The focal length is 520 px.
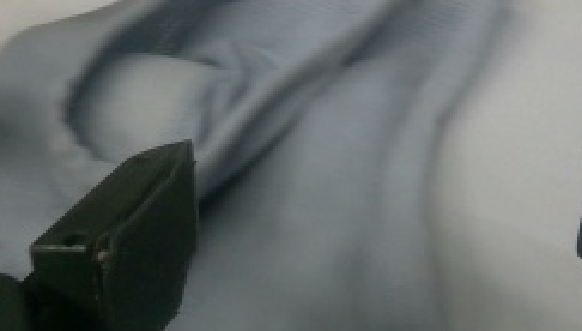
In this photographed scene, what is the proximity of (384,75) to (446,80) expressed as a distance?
0.027 metres

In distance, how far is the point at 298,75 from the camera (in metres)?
0.209

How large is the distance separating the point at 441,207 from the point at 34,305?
0.502ft

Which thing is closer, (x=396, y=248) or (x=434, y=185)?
(x=396, y=248)

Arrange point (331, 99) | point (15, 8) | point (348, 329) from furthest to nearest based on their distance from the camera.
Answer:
point (15, 8)
point (331, 99)
point (348, 329)

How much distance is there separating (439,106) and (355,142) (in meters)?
0.043

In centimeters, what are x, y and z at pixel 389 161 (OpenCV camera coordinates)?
(3.7, -0.1, 19.4)

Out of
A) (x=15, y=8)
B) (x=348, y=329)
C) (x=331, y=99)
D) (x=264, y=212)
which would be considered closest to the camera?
(x=348, y=329)

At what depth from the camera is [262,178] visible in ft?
0.636

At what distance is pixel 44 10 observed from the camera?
0.321 metres

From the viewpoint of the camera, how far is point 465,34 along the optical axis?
8.85 inches

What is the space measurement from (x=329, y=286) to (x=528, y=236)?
0.074 meters

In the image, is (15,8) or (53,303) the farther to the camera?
(15,8)

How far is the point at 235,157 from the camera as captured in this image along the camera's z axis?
0.197 m

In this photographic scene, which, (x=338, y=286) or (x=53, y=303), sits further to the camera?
(x=338, y=286)

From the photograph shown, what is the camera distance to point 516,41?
0.238 m

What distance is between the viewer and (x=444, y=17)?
0.751ft

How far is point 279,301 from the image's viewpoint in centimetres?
16.6

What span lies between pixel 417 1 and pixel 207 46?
0.323ft

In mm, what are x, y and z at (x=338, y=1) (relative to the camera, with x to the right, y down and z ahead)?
(22, -74, 230)

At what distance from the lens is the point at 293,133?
202 millimetres

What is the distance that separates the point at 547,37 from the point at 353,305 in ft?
0.537

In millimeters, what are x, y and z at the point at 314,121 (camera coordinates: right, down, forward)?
(10, -18, 204)
